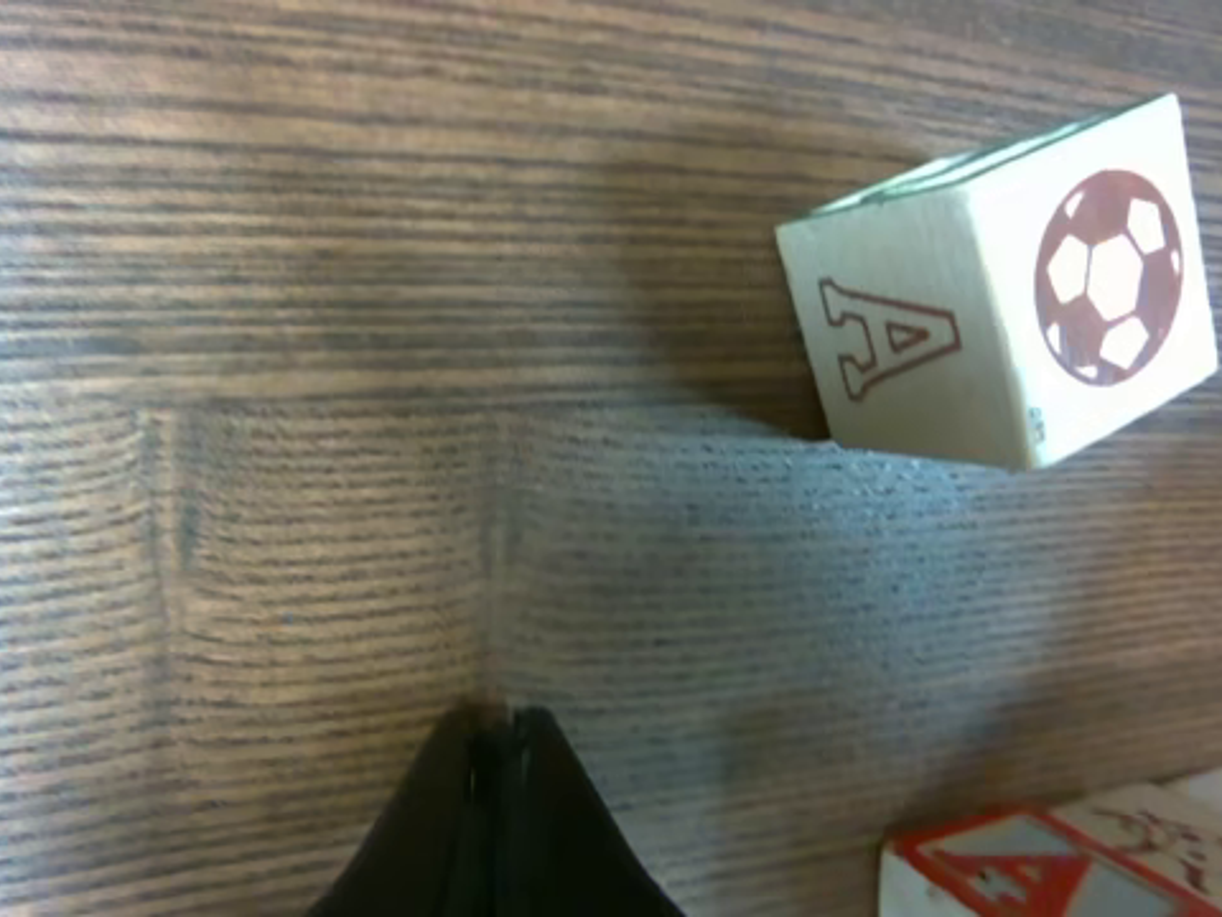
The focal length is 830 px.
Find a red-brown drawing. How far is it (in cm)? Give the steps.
Location: (1111, 266)
Endpoints: (1108, 171), (1108, 385)
Apparent size = 385 − 171 = 214 px
Real size ≈ 2.1 cm
Distance from the camera = focal length × real size ÷ apparent size = 830 × 2.1 ÷ 214 = 8.1 cm
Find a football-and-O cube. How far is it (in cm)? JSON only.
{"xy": [1001, 291], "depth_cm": 8.0}
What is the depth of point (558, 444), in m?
0.099
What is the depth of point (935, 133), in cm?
11.1
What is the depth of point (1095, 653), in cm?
13.4
